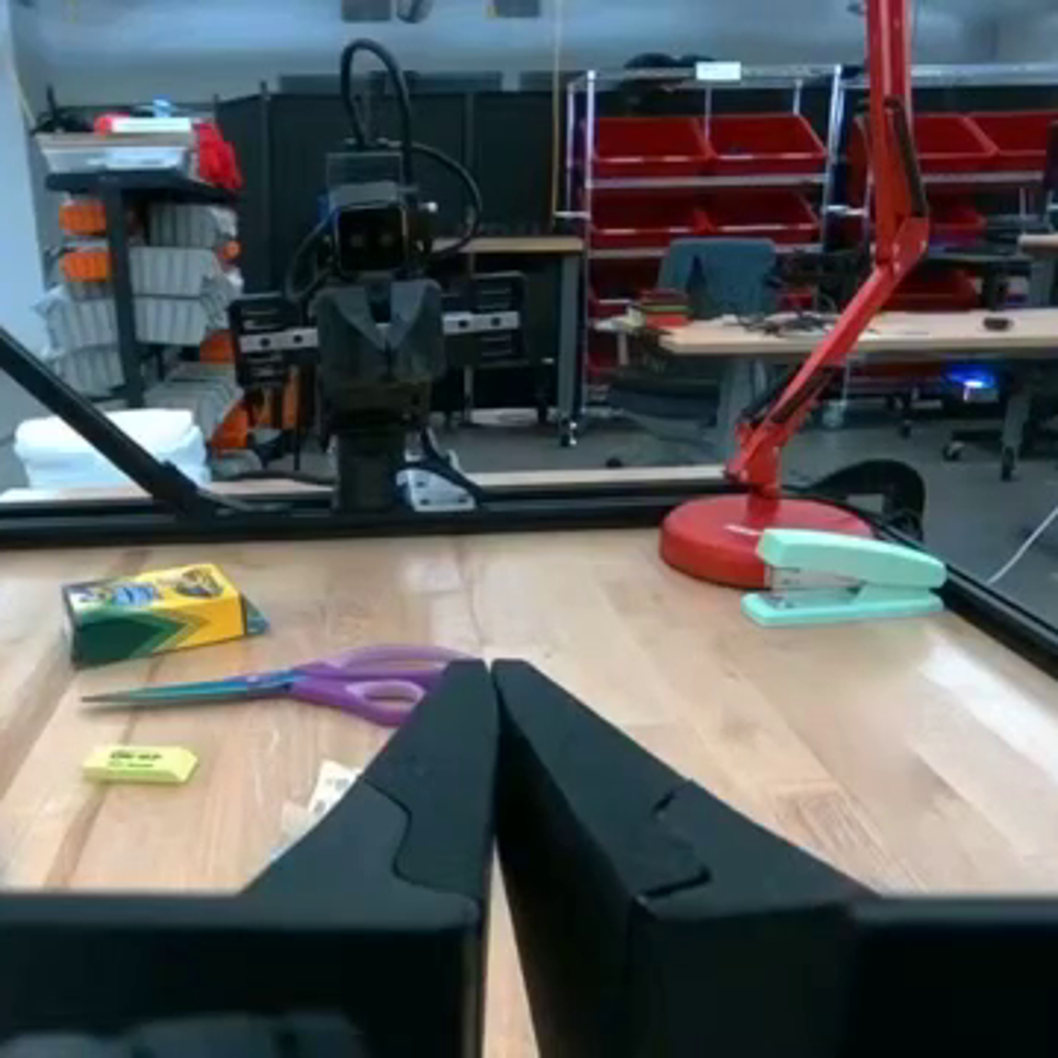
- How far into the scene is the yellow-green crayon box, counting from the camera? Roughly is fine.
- 56 cm
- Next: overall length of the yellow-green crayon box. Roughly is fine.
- 10 cm
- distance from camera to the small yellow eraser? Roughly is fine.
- 45 cm
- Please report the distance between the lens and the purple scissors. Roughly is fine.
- 52 cm
